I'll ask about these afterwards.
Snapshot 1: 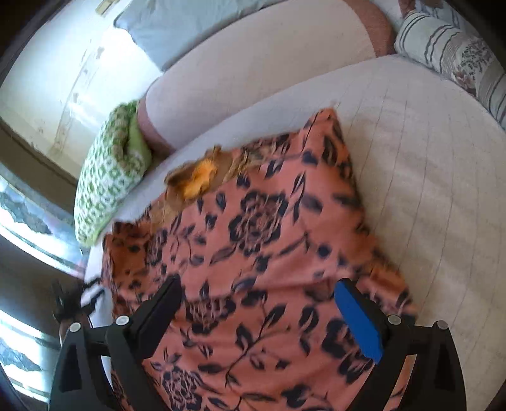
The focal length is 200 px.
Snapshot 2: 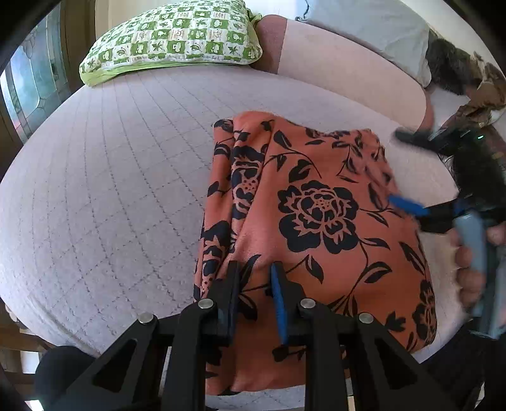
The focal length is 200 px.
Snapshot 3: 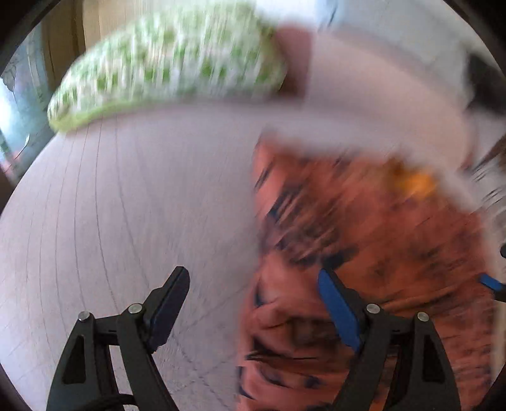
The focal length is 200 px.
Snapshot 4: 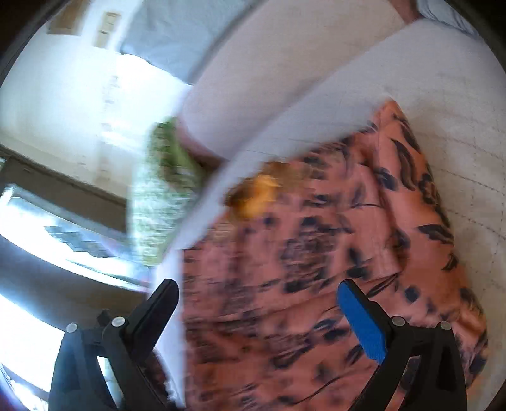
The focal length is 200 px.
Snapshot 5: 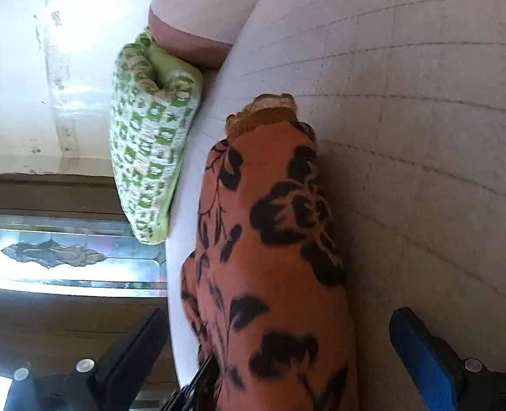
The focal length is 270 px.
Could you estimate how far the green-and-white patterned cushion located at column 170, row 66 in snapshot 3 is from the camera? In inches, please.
9

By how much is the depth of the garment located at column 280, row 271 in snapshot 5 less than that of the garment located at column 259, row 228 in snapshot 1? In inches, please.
3

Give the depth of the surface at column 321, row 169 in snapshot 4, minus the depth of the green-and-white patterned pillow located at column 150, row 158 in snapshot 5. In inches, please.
-14

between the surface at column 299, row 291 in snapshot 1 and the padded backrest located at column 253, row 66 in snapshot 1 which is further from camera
padded backrest located at column 253, row 66 in snapshot 1

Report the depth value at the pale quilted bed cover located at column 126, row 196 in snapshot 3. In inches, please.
7

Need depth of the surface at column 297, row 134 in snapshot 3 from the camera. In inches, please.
11

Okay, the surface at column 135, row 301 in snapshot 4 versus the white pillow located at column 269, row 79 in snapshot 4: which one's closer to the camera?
white pillow located at column 269, row 79 in snapshot 4

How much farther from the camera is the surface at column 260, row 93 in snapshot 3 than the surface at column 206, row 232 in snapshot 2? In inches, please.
6

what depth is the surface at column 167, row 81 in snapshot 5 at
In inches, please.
19

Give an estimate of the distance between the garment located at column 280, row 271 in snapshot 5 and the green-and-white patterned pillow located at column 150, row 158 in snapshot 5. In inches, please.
21

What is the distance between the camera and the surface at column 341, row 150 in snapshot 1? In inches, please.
6

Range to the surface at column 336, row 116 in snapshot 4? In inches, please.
9

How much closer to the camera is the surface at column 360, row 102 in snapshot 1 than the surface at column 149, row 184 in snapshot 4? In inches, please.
14

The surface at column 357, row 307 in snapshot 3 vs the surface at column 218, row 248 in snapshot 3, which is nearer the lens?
surface at column 357, row 307 in snapshot 3

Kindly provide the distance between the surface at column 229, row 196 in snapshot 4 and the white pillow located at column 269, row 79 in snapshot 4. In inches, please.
11

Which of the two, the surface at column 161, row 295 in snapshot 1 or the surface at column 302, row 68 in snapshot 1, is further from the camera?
surface at column 302, row 68 in snapshot 1

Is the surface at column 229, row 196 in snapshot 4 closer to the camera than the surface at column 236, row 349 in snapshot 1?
no

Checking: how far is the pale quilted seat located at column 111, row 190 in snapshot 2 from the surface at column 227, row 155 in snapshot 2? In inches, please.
5

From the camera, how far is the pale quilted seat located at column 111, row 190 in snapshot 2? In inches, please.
7

